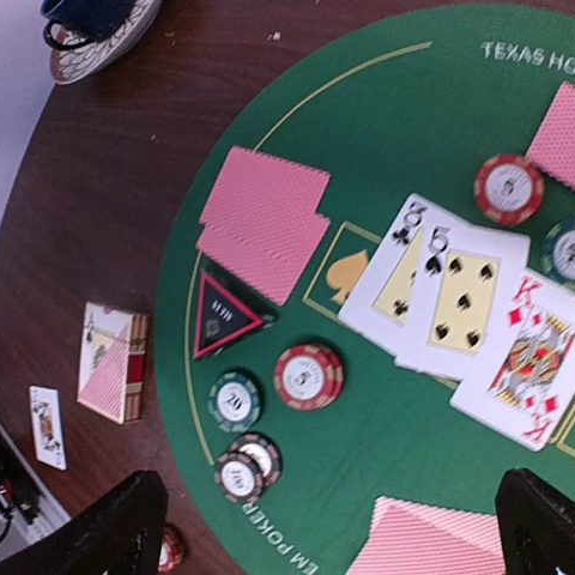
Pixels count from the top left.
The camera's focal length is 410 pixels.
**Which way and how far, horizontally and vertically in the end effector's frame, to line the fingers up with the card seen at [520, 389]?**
In the gripper's own frame, pointing the fingers straight at the card seen at [520, 389] calls for a shift of 10.8 cm to the right and 5.0 cm down.

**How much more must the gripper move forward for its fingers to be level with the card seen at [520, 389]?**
Close to 10.3 cm.

